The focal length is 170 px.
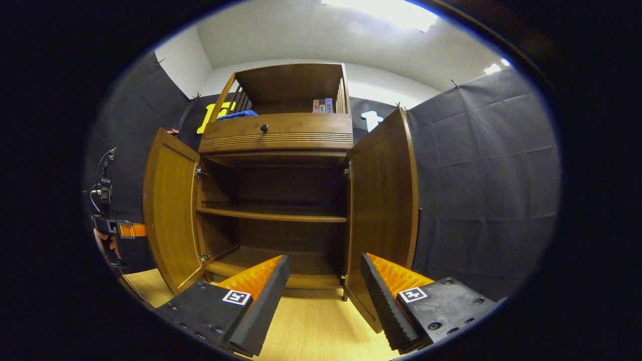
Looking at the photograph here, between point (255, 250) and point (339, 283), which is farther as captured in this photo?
point (255, 250)

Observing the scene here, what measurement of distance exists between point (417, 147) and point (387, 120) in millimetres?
1061

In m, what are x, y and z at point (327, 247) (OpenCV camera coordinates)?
(0.032, 0.389, 0.808)

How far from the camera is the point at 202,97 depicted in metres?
0.904

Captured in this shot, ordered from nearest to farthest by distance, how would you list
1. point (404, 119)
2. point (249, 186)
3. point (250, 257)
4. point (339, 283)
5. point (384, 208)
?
point (404, 119) < point (384, 208) < point (339, 283) < point (250, 257) < point (249, 186)

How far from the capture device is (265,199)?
31.08 inches

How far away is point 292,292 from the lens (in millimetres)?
484

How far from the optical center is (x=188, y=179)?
16.03 inches

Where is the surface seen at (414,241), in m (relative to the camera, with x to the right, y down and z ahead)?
(0.132, 0.093, 0.190)

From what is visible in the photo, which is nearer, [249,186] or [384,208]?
[384,208]

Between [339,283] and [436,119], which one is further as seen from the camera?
[436,119]

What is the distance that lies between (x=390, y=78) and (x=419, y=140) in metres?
1.523

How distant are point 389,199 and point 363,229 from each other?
0.148m

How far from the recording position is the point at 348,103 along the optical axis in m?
0.540

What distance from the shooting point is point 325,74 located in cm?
68.1

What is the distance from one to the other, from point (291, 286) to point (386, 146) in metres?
0.559

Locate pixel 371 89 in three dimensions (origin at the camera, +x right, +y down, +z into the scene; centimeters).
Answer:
(55.2, -118.7, 144.2)

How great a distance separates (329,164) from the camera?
63.7 cm

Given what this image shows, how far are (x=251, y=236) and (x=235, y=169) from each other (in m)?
0.418

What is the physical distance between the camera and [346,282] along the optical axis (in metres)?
0.440

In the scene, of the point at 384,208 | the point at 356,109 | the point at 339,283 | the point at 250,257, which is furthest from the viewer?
the point at 356,109

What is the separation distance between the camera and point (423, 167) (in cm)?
101.5

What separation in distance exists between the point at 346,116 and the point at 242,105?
0.699 metres
